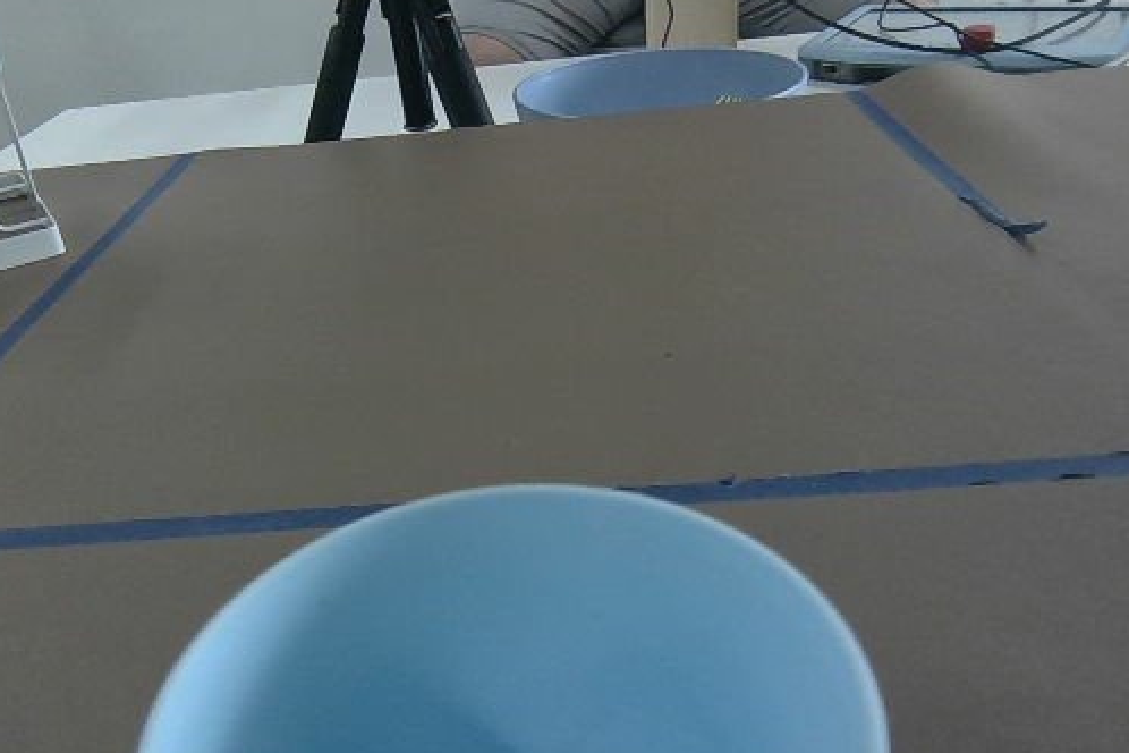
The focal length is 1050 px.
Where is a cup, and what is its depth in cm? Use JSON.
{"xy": [422, 686], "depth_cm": 14.8}
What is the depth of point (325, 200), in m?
0.548
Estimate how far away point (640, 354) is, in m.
0.365
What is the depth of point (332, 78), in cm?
68.1
